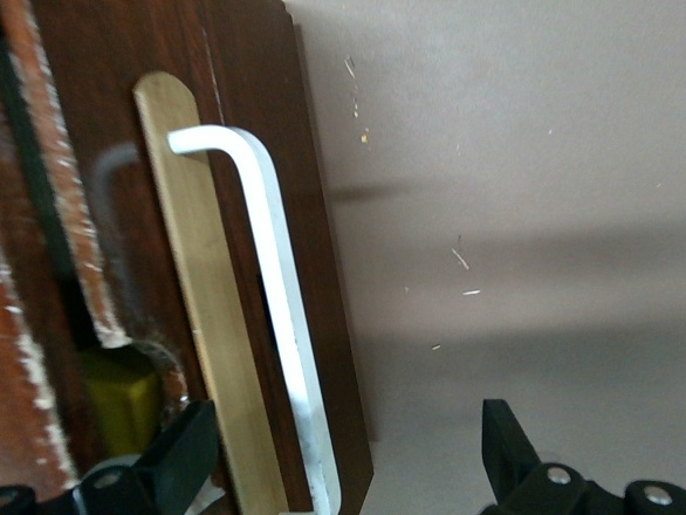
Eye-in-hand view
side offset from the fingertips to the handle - Left by 31 mm
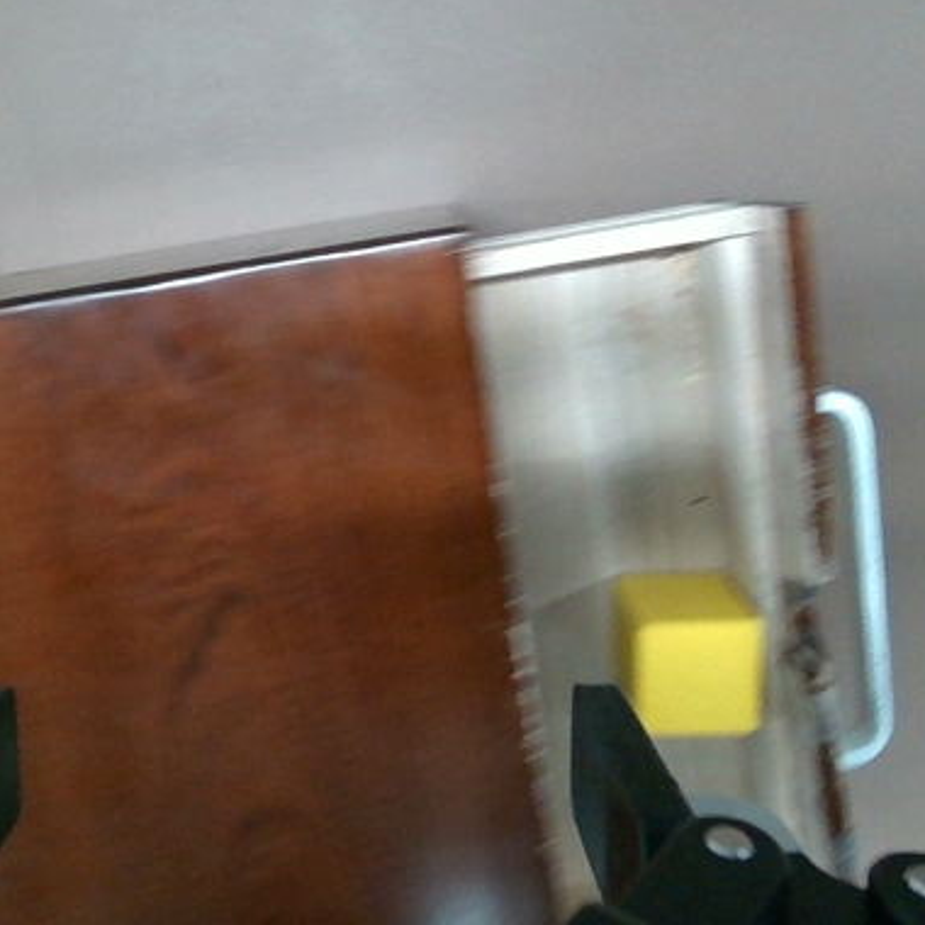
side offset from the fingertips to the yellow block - Right by 143 mm
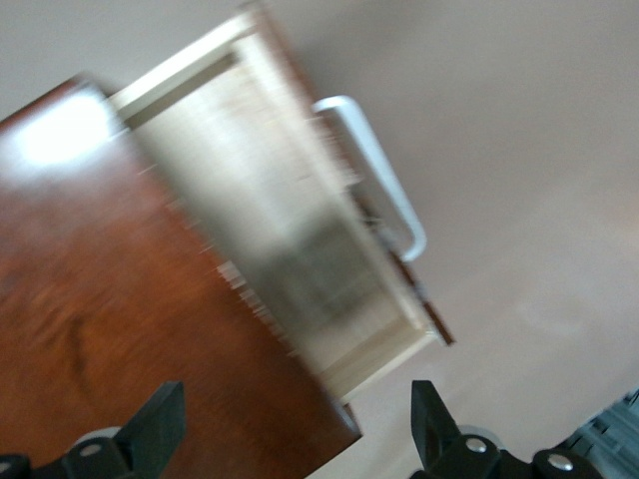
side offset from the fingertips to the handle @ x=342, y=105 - Right by 28 mm
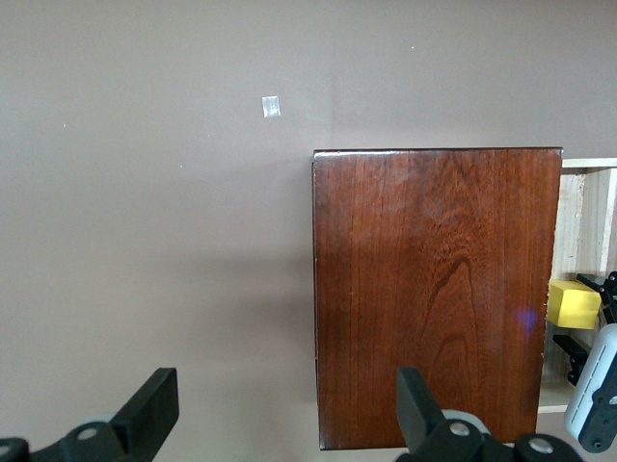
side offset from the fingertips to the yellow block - Right by 330 mm
